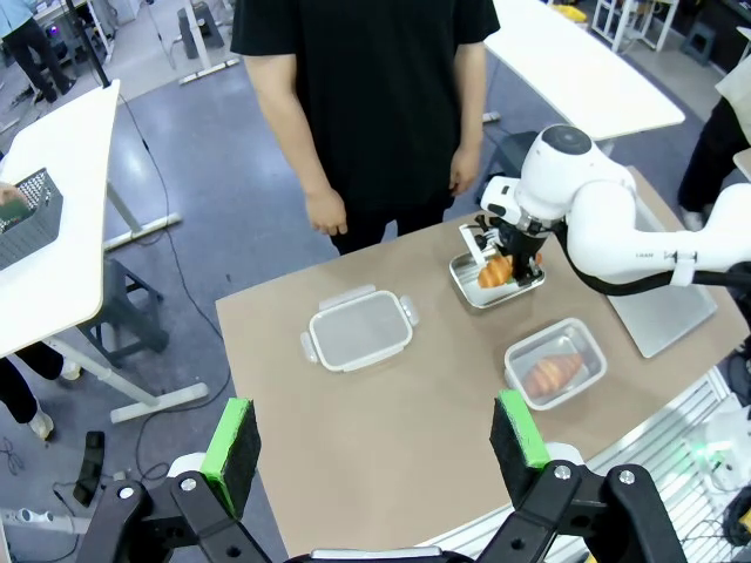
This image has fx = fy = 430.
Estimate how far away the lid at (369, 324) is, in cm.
85.2
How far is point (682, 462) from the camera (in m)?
0.78
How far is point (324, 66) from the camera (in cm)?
66.9
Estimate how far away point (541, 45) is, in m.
1.42
